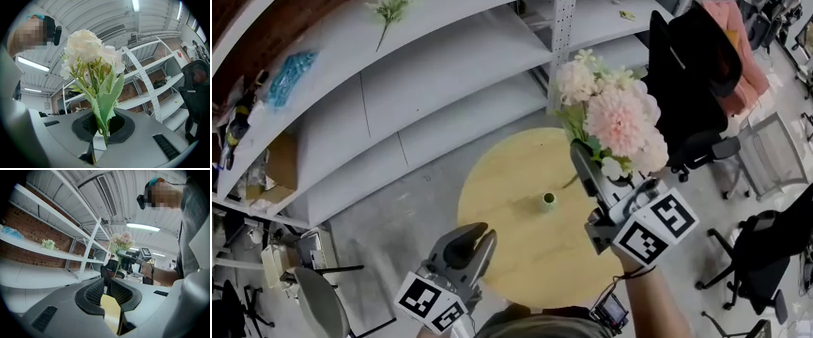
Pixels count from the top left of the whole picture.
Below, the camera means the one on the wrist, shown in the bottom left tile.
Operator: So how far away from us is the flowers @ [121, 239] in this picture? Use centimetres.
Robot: 27.3 centimetres
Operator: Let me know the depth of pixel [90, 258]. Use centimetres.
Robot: 125.0 centimetres
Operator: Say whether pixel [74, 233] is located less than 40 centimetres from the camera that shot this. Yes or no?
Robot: no
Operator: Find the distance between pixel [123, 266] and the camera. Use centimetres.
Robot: 26.4 centimetres
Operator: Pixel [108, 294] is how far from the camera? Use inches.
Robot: 31.2 inches
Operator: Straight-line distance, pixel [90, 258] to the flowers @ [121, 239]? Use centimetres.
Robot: 110.9 centimetres
